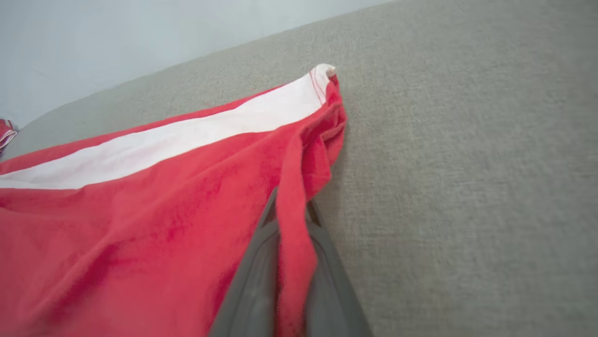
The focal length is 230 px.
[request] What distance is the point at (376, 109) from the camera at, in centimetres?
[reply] It's roughly 15.2 centimetres from the lens.
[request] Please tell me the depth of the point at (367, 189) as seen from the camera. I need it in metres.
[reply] That's 0.126 metres.
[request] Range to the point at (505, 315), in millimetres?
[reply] Somewhere near 85 millimetres.
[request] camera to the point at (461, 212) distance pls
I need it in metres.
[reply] That's 0.107 metres.
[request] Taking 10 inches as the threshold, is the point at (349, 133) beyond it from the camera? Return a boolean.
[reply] False
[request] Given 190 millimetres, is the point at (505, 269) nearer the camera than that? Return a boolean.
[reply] True
